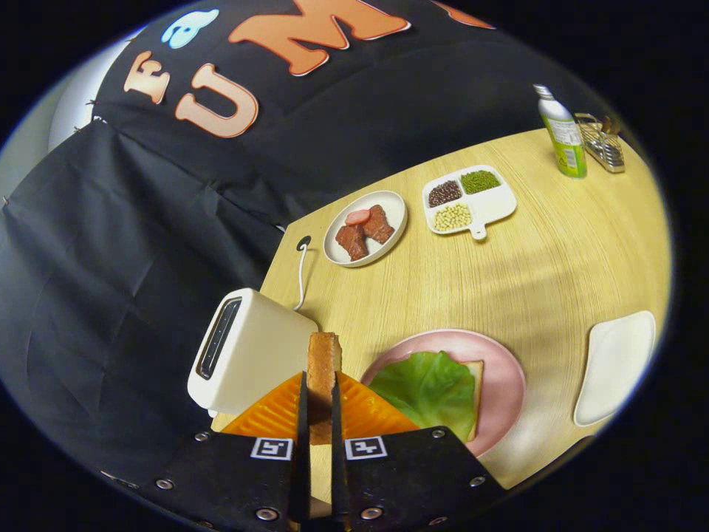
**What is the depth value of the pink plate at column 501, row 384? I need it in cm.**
19 cm or so.

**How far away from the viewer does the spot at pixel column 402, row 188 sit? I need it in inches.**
About 21 in from the camera.

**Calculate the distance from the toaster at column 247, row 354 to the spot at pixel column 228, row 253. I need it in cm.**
I get 86 cm.

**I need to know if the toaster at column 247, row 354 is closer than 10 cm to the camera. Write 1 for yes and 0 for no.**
0

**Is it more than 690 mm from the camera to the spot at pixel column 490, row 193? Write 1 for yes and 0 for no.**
0

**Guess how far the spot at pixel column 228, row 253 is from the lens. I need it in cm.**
I'd estimate 98 cm.

